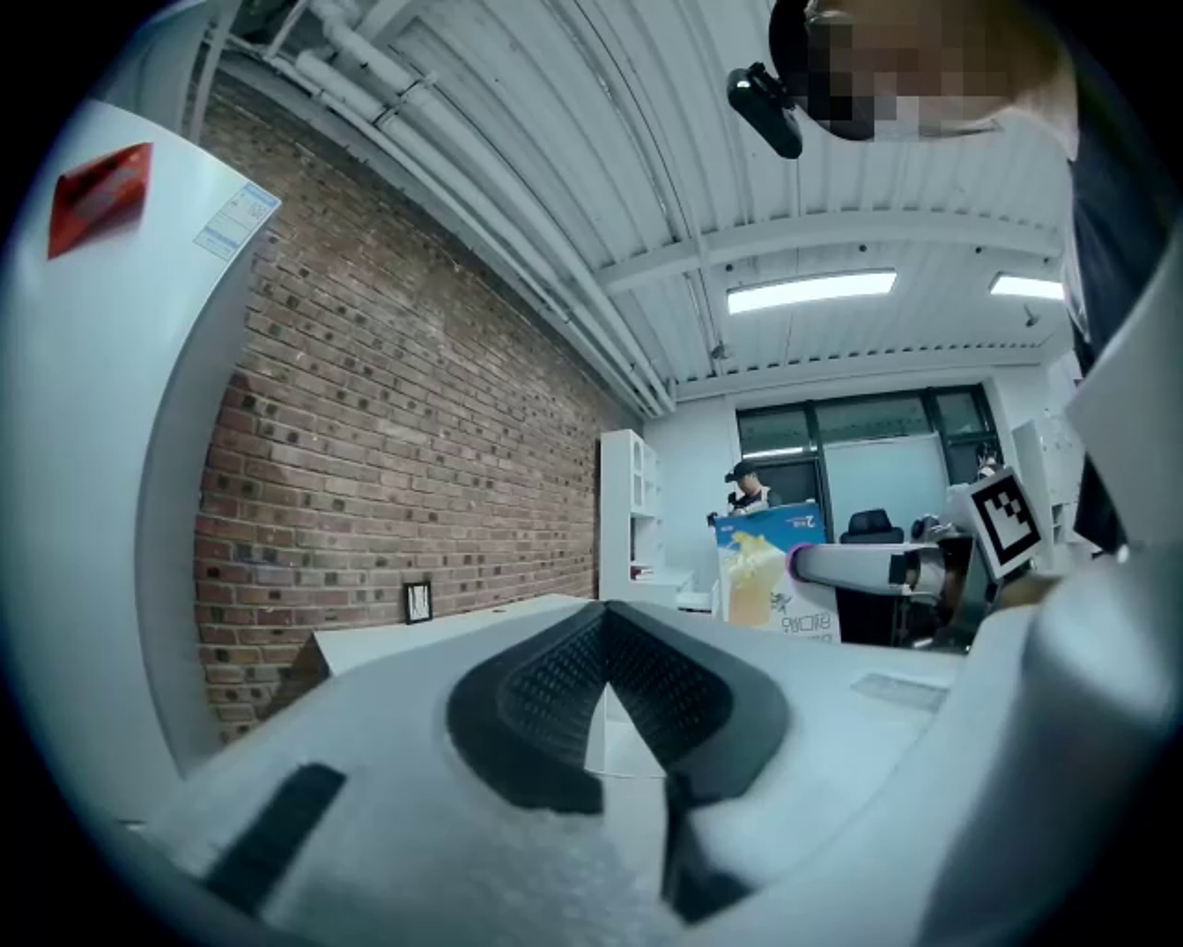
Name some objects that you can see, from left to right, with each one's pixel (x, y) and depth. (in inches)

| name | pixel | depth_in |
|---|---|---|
| white shelf cabinet | [631, 516] | 84.8 |
| blue yellow poster board | [758, 590] | 7.5 |

